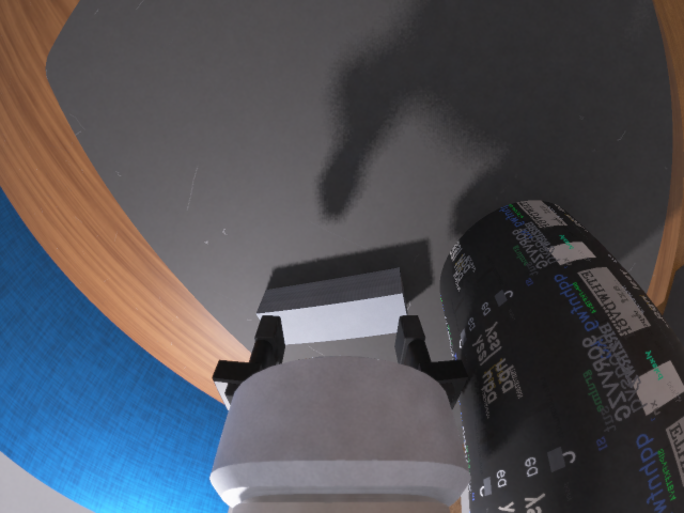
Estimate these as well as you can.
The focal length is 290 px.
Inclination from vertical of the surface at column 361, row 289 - 0°
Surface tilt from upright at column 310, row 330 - 90°
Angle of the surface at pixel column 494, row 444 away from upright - 1°
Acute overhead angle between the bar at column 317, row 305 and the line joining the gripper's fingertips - 16°
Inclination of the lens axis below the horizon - 54°
